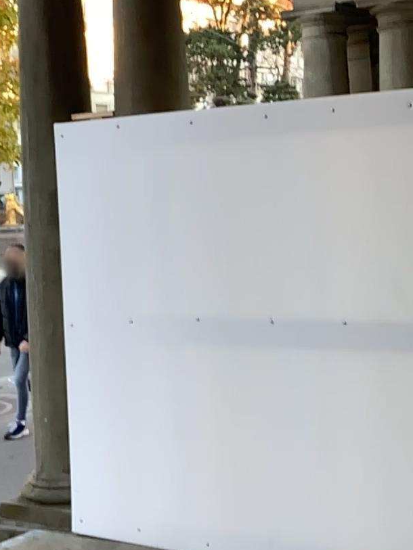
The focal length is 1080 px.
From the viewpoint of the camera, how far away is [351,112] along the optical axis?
4.54 metres

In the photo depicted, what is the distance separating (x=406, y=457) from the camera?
4.53 metres

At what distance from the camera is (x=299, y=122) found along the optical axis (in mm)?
4701

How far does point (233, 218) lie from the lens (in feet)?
16.2

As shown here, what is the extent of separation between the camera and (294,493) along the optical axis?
4.87 meters
